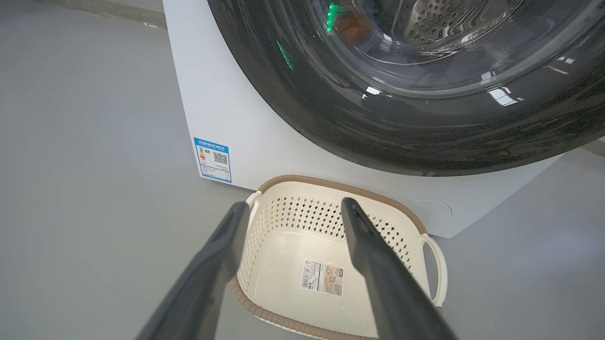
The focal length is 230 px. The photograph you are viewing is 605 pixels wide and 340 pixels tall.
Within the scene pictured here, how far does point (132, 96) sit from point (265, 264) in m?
0.636

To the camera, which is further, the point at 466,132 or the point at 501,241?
the point at 501,241

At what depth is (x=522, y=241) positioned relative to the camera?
57.9cm

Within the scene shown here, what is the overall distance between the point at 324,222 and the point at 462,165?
0.865 ft

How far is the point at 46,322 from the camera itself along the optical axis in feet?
1.049

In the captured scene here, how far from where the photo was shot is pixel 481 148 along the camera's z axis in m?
0.295

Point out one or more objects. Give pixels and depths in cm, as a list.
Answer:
- round filter cap (432, 210): 45.7 cm
- washing machine (246, 137): 40.7 cm
- door (425, 137): 30.3 cm
- blue label (213, 159): 47.1 cm
- steel drum (440, 19): 25.6 cm

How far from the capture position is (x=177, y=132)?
62.0 cm

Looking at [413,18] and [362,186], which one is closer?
[413,18]

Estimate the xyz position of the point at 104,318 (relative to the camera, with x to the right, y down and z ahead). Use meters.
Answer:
(-0.299, 0.238, 0.341)

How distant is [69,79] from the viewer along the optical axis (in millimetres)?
679

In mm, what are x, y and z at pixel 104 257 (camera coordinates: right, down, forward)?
(-341, 164, 396)

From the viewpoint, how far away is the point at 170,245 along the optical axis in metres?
0.430

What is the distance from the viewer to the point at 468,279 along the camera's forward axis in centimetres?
48.0

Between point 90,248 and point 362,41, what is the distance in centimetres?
55.4

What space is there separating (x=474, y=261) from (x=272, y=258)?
0.459 meters

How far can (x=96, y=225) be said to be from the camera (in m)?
0.429

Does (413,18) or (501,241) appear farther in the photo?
(501,241)
